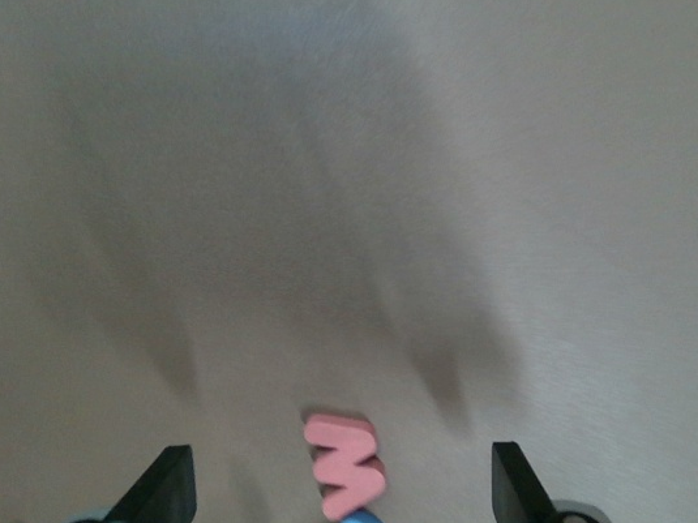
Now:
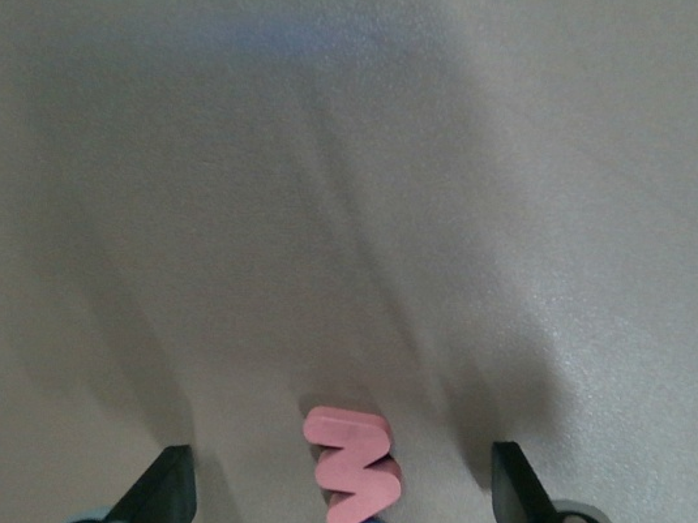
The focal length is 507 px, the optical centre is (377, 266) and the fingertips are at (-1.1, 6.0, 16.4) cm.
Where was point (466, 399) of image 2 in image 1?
[442, 398]
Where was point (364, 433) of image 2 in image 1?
[354, 436]
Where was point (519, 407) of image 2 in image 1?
[489, 402]
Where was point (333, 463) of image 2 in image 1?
[328, 462]
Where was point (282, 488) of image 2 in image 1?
[282, 479]
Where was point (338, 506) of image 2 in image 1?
[332, 498]
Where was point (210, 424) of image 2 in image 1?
[217, 411]
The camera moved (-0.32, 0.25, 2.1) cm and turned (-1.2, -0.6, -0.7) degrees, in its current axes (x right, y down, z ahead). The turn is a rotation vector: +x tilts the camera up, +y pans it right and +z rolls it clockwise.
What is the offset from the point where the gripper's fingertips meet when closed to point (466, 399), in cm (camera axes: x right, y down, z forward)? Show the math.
Same point in image 1: (442, 398)
Lens distortion: small
With the camera's turn undone = (442, 398) rotated by (1.2, 0.6, 0.7) degrees = (446, 388)
Disparity in x = 446 - 466 = -20 px
Pixels from centre = 446 - 377 = 69 px
Depth = (focal length · move right - pixels from centre · move ahead) / disparity = (507 · (-0.32) - 69 · 2.1) / (-20) = (-162.24 - 144.9) / (-20) = -307.14 / (-20) = 15.4 cm
Right of the camera = (x - centre x) · depth / focal length = (466 - 377) · 15.4 / 507 = 2.7 cm
Down from the camera = (y - centre y) · depth / focal length = (399 - 266) · 15.4 / 507 = 4.0 cm
Offset = (right, down, depth) - fingertips = (2.7, 4.0, 15.4) - (-1.1, 6.0, 16.4) = (3.8, -2.0, -1.0) cm
Is that point where the fingertips would close? no
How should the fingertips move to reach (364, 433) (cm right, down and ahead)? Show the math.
Same point in image 1: (354, 436)
Lens distortion: small
With the camera's turn undone = (354, 436) rotated by (1.2, 0.6, 0.7) degrees = (357, 424)
Disparity in y = 424 - 433 = -9 px, too small to triangulate
Estimated depth ≈ 14.3 cm
Right of the camera = (x - centre x) · depth / focal length = (364 - 377) · 14.3 / 507 = -0.4 cm
Down from the camera = (y - centre y) · depth / focal length = (433 - 266) · 14.3 / 507 = 4.7 cm
Offset = (right, down, depth) - fingertips = (-0.4, 4.7, 14.3) - (-1.1, 6.0, 16.4) = (0.7, -1.3, -2.1) cm
Is that point where the fingertips would close? maybe
